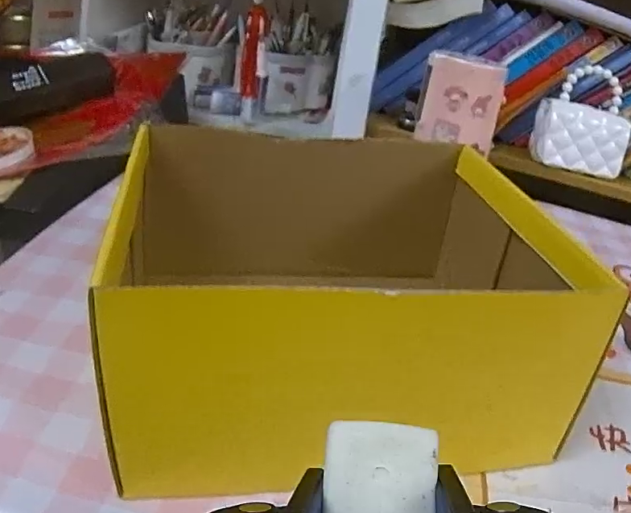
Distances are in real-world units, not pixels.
Going straight from the point at (52,12) to the point at (69,42) covers 11.0 centimetres.
Checking the point at (581,444) against the point at (246,318), the farther from the camera turns out to be the point at (581,444).
Relative to the camera, the point at (228,131) sits at a depth of 38.5 centimetres.
The distance of the point at (246,318) from the point at (228,131) is about 20.1 centimetres.
